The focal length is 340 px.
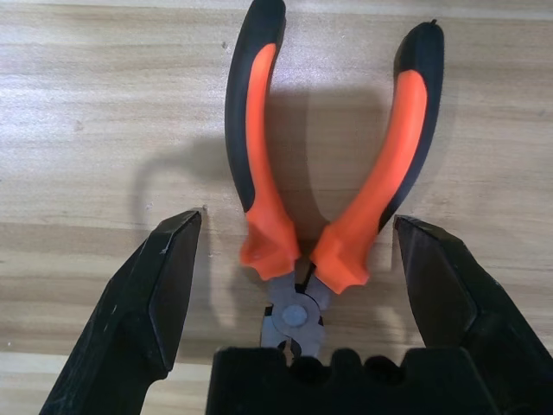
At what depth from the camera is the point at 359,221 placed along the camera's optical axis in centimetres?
11.5

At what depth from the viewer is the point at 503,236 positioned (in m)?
0.126

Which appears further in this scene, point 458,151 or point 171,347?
point 458,151

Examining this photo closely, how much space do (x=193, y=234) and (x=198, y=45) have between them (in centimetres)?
6.7

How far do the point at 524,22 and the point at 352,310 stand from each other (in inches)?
4.58

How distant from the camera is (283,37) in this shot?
0.118 m

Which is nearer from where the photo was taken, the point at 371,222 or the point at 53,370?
the point at 371,222

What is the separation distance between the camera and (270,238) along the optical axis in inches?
4.63

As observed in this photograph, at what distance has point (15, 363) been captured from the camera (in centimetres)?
14.8

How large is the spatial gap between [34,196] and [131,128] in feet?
0.161

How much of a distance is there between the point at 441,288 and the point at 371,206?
33mm

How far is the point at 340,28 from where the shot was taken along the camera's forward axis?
0.389 ft

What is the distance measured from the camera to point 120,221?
134mm

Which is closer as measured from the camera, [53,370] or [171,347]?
[171,347]

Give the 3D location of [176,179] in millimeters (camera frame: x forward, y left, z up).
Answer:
(130, 36, 10)

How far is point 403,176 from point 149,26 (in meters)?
0.102

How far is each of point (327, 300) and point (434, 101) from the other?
0.076 metres

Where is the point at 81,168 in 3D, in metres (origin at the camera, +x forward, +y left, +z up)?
(0.131, 0.073, 0.014)

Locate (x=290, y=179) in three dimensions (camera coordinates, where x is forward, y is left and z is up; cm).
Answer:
(13.2, -0.7, 1.0)

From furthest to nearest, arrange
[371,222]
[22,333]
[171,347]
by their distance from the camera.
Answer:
1. [22,333]
2. [371,222]
3. [171,347]

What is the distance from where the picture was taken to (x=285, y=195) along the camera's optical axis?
0.133 m

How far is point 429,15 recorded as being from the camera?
116mm

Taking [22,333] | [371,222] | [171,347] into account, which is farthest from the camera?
[22,333]
